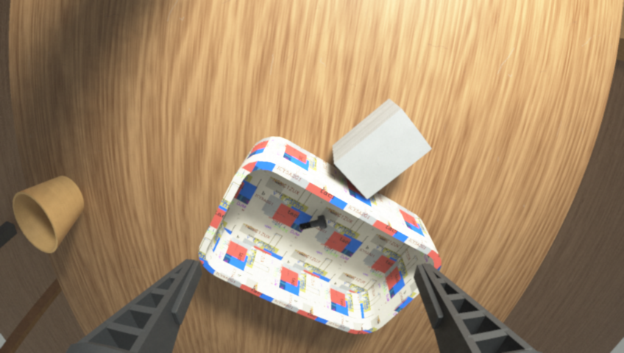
How far from the bin at (313,261) is the block at (379,148) in m? Reply in plain English.
Answer: 0.176 m or so.
Can you tell me whether the cup at (56,205) or the point at (530,312) is closer to the camera? Reply in plain English.
Answer: The cup at (56,205) is the nearer one.
How much is the distance from the cup at (56,205) to the bolt at (314,223) in m? Reply in plain English.
Answer: About 0.319 m apart.
Need depth of the bin at (313,261) from the camera. Use m. Reply in plain English.
Answer: Its depth is about 0.365 m.
I'm checking: the bolt at (314,223) further than 0.2 m from the camera?
Answer: yes
I need to know if the point at (172,129) is closer than 0.1 m to the camera.
Answer: no
